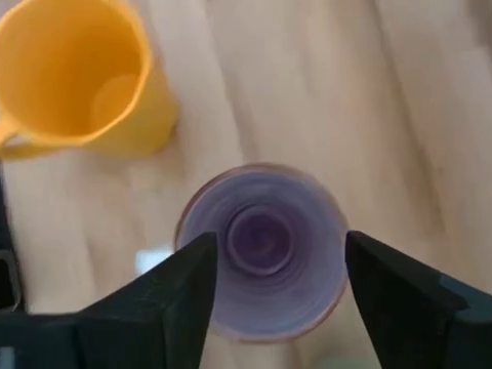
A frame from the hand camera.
how far is the ribbed lavender mug @ 271,213 off the gripper centerline, left or right (mm)? Tell me briefly.
Answer: About 2 mm left, I think.
How far ahead of your fingertips is the ribbed lavender mug @ 271,213, counting only the way the gripper faces (mm)? Tell me briefly.
Answer: Around 52 mm to go.
